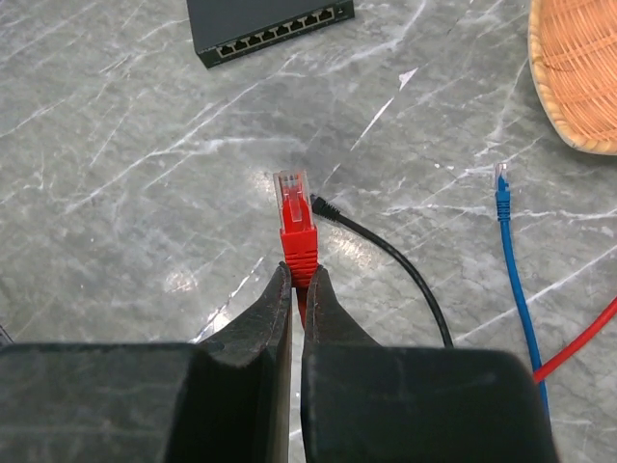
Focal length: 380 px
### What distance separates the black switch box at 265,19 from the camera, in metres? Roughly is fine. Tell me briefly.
The camera sees the black switch box at 265,19 at a depth of 0.36 m.

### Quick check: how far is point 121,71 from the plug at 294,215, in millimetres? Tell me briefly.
Between point 121,71 and the plug at 294,215, the distance is 381 mm.

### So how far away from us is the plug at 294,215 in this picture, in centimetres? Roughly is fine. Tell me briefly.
The plug at 294,215 lies at roughly 14 cm from the camera.

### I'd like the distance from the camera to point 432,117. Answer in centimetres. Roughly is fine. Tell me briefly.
The estimated depth of point 432,117 from the camera is 33 cm.

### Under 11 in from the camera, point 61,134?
No.

